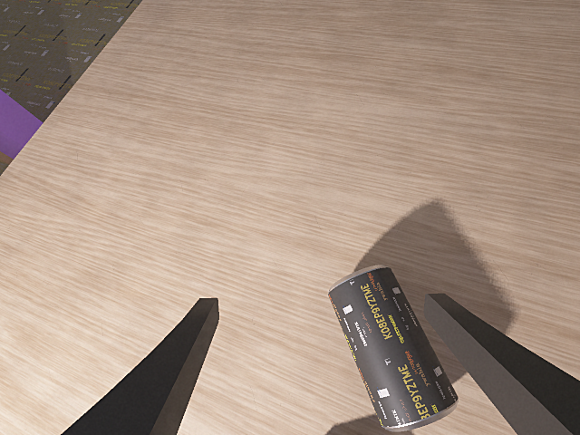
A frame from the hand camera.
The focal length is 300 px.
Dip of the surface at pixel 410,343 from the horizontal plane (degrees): 23
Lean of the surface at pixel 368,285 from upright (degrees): 87
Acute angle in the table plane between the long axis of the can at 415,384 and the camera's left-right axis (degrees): 71
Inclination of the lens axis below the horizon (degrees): 64
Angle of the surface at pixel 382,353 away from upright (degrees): 70
